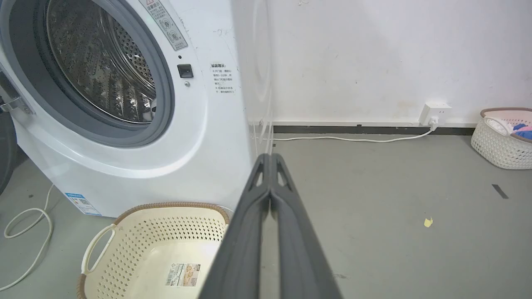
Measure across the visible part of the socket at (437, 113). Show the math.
Real size ≈ 10.6 cm
Edges: (421, 113), (448, 114)
Apparent size = √((448 − 421)² + (114 − 113)²) = 27 px
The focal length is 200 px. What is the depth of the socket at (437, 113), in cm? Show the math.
Distance from the camera = focal length × real size / apparent size = 200 × 10.6 / 27 = 78.5 cm
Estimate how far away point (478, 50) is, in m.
0.70
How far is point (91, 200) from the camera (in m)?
0.59
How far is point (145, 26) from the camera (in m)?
0.30
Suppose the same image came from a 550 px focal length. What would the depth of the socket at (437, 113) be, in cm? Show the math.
Distance from the camera = focal length × real size / apparent size = 550 × 10.6 / 27 = 215.9 cm
